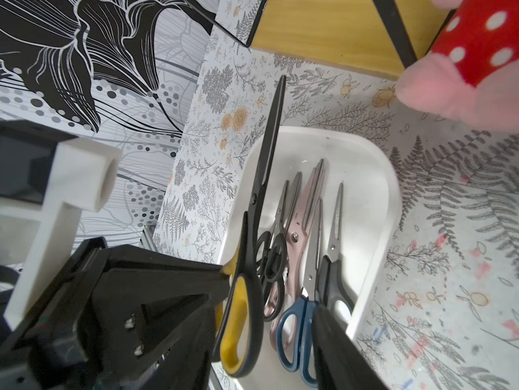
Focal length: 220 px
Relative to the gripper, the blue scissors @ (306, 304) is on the right.
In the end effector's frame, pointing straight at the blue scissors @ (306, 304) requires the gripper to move down.
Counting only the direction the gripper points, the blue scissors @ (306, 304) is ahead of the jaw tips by 95 millimetres.
